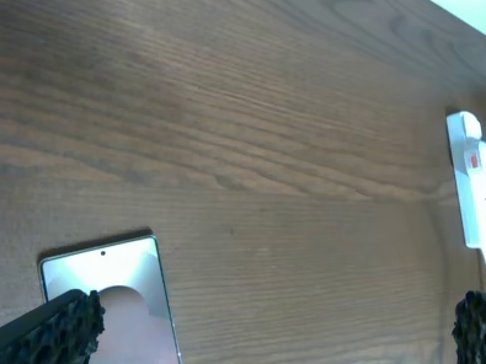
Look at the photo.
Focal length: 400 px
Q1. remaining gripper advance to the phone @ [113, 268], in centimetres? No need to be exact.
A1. Around 15 centimetres

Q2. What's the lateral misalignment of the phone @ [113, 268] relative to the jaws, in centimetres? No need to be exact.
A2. 11 centimetres to the left

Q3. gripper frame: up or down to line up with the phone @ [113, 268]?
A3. Down

